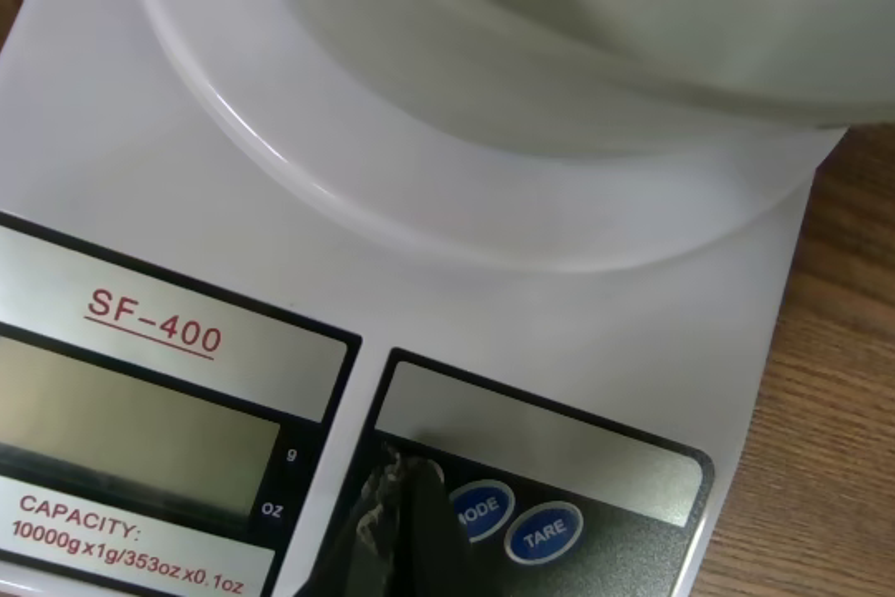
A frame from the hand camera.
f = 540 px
<question>the depth at the blue MODE button at pixel (x=476, y=504)? In cm, please.</question>
<answer>10.0cm</answer>
<question>The length of the blue TARE button at pixel (x=542, y=534) is what? In cm, please.</question>
<answer>1.6cm</answer>
<question>Distance of the grey display at pixel (x=116, y=415) relative to the blue MODE button at pixel (x=476, y=504)? In cm, please.</question>
<answer>6.6cm</answer>
<question>how far away is the grey display from the camera in this shot
In cm, please.</question>
<answer>9.2cm</answer>
